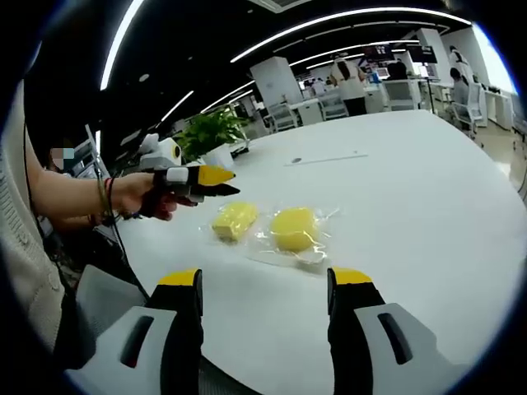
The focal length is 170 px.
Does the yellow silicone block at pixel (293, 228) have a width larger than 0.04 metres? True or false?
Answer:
true
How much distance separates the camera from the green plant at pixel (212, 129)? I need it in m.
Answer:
0.776 metres
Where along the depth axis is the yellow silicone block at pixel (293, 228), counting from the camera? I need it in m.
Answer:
0.267 metres
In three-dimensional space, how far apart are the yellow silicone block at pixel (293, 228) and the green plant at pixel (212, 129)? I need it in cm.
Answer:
69.4 centimetres
